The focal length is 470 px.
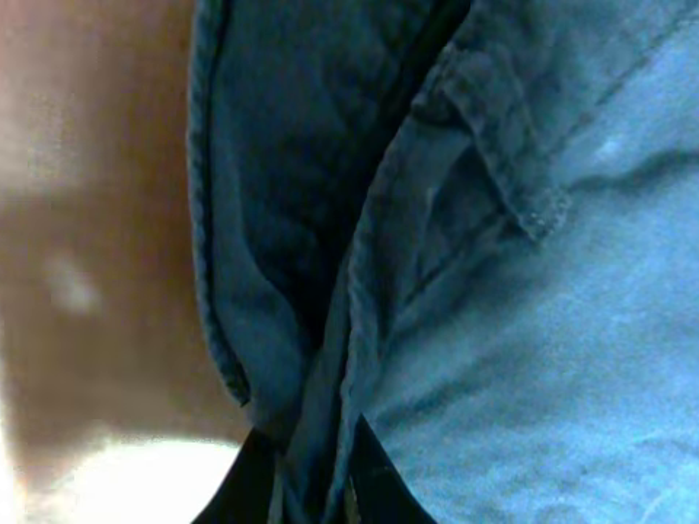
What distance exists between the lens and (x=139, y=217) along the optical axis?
76mm

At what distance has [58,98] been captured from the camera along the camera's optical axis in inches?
2.63

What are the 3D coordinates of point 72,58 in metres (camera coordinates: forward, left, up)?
(0.066, 0.041, 0.030)

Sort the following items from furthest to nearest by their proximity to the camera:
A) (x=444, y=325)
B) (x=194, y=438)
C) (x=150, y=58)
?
(x=444, y=325) > (x=194, y=438) > (x=150, y=58)

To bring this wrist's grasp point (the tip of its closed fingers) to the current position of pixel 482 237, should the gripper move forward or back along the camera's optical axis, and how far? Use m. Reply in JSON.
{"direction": "forward", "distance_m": 0.018}

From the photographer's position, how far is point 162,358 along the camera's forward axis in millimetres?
84

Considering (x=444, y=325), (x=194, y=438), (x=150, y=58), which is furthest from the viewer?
(x=444, y=325)

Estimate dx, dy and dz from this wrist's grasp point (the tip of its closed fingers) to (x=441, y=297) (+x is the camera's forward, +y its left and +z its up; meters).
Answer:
(0.019, -0.030, 0.025)

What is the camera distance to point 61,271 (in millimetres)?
74

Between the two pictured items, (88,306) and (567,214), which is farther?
(567,214)

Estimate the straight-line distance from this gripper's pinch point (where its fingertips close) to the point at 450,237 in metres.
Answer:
0.052

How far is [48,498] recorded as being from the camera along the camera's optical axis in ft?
0.276

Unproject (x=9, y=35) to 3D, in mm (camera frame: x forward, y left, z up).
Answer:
(62, 48, 32)

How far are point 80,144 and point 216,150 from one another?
0.070ft

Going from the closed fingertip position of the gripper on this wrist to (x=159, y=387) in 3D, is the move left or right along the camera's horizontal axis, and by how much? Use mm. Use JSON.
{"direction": "left", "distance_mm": 27}

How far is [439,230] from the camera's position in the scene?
10.8cm

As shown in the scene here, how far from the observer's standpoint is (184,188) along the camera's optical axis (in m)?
0.078

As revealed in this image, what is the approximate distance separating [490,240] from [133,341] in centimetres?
8.1

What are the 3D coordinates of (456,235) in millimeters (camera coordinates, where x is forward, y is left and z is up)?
(110, -24, 6)

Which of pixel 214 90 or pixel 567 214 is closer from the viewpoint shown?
pixel 214 90

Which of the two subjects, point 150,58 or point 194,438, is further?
point 194,438

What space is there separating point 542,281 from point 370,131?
62mm

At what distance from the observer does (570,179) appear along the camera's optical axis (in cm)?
11.7

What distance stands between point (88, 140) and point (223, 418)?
0.057 metres

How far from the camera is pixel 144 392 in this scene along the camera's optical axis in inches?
3.34
